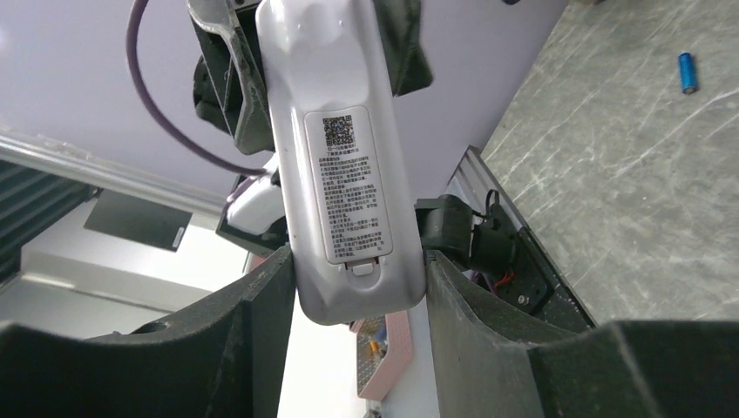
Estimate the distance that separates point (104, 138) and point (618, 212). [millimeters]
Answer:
877 mm
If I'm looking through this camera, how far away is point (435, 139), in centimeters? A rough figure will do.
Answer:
75 cm
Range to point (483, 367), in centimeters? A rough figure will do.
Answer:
7 cm
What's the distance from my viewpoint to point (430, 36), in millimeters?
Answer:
649 mm
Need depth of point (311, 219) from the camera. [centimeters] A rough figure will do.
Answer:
13 cm
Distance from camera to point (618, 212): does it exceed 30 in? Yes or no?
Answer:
no
